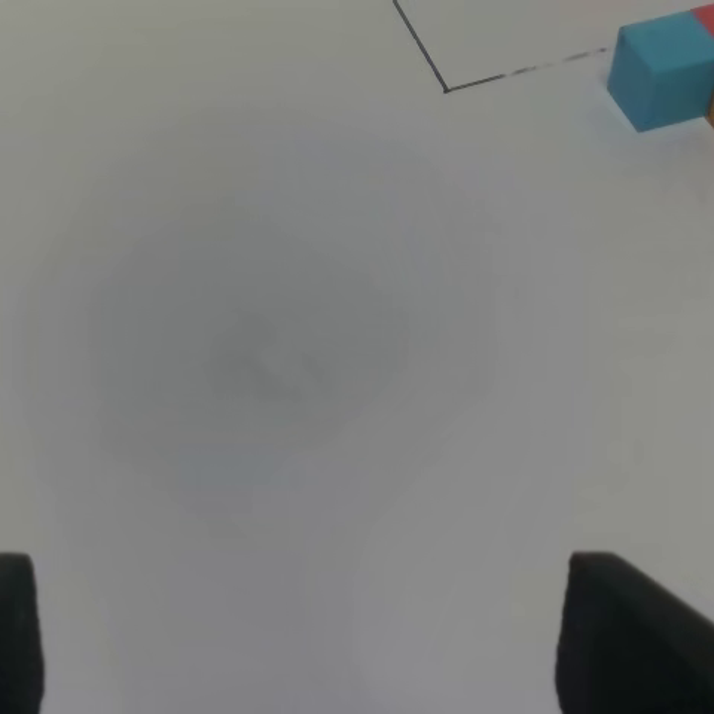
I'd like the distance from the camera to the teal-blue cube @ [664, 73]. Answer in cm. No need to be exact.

The camera is 42 cm from the teal-blue cube @ [664, 73].

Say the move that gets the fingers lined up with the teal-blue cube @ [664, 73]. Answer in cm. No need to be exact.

I'd say 18 cm right and 3 cm up.

